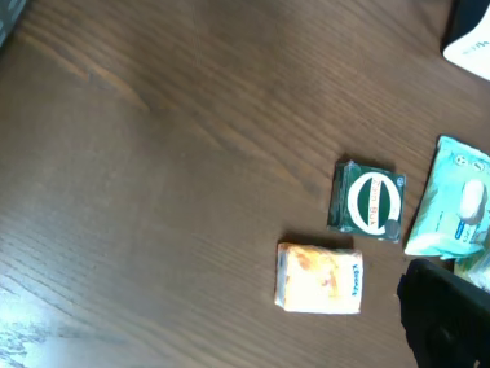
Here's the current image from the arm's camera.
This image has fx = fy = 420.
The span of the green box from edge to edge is 6.5 centimeters.
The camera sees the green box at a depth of 38.2 centimeters.
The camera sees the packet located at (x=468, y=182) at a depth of 39.6 centimeters.
